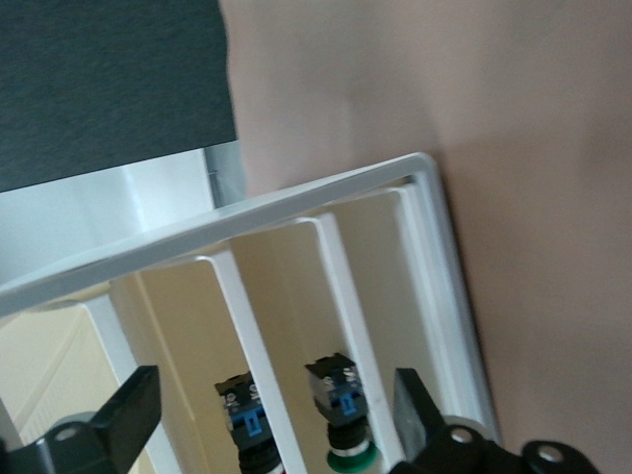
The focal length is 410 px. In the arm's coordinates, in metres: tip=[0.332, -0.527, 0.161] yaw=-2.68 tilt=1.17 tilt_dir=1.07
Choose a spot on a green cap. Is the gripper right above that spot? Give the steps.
Green cap: pixel (347, 462)
Where the gripper would land: (547, 261)
Error right in the picture ≈ -0.018 m
Error up in the picture ≈ -0.157 m
Picture right, in the arm's axes = (cos(yaw), sin(yaw)) = (cos(-2.68), sin(-2.68)) = (-0.895, -0.445)
Picture up, in the arm's axes = (-sin(yaw), cos(yaw)) = (0.445, -0.895)
Move = error right · picture right + error up · picture up = -0.018 · (-0.895, -0.445) + (-0.157) · (0.445, -0.895) = (-0.054, 0.149) m
New position = tip + move = (0.332, -0.527) + (-0.054, 0.149) = (0.278, -0.378) m
Length of the move = √((-0.054)² + 0.149²) = 0.158 m
Lined up (within 0.02 m)? 0.158 ≥ 0.02, so no
